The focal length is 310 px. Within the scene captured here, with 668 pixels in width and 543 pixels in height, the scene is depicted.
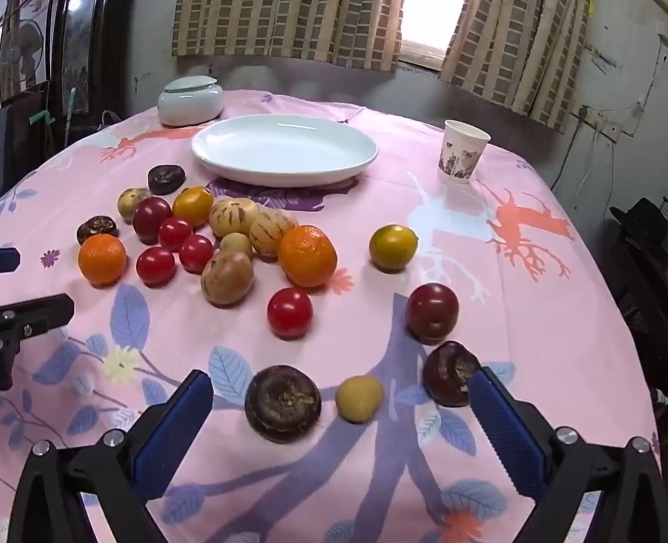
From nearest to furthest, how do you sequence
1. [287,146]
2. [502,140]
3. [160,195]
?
[160,195], [287,146], [502,140]

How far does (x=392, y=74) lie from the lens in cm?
93.9

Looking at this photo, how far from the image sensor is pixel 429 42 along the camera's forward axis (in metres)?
0.86

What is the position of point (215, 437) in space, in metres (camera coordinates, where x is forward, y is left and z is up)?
(0.136, 0.062, -0.085)

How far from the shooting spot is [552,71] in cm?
65.3

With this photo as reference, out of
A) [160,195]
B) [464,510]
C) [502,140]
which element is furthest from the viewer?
[502,140]

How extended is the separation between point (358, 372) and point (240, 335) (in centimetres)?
8.0

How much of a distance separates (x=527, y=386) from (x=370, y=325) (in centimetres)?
12.6

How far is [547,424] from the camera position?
63 mm

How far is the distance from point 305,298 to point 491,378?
0.420ft

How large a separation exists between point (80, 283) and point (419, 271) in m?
0.30

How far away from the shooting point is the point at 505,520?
0.11 m

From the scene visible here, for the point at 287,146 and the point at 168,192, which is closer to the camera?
the point at 168,192

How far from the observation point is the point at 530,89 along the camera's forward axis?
69.4 centimetres

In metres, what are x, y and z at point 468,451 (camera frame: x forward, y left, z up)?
(0.143, -0.077, -0.102)

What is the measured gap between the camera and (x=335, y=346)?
19.7 centimetres

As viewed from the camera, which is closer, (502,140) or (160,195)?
(160,195)

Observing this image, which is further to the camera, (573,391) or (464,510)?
(573,391)

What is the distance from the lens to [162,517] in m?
0.09

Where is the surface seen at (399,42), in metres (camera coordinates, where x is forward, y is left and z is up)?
(0.853, -0.222, 0.809)

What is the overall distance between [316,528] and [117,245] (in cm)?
24.4

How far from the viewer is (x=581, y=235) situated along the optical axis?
103.2 centimetres

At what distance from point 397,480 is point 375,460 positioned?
0.053 feet
